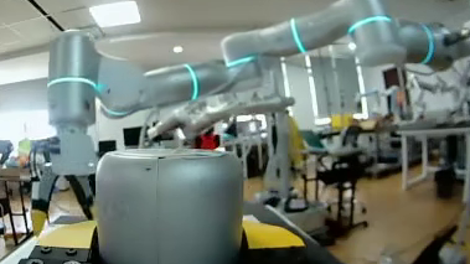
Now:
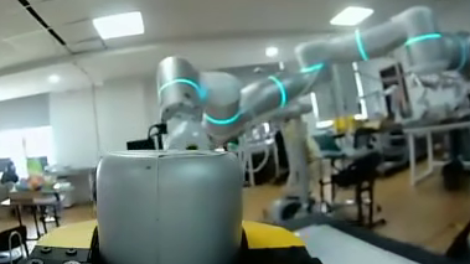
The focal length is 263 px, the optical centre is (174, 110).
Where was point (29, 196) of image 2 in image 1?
[16, 173]
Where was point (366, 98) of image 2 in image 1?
[366, 98]
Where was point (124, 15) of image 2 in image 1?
[120, 4]
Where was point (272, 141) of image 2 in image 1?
[266, 135]
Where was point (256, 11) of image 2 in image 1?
[252, 4]
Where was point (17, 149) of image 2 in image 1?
[19, 132]
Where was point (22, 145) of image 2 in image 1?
[24, 129]
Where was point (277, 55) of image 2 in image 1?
hidden
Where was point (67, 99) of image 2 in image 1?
hidden
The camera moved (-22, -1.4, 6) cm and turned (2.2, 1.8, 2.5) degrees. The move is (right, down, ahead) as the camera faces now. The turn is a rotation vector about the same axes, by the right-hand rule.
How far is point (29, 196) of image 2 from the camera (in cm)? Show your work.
In image 1: (16, 173)
Lens distortion: too large to triangulate
Estimated depth: about 178.7 cm
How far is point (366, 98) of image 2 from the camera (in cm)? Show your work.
In image 1: (366, 98)
Lens distortion: too large to triangulate
Estimated depth: about 410.7 cm
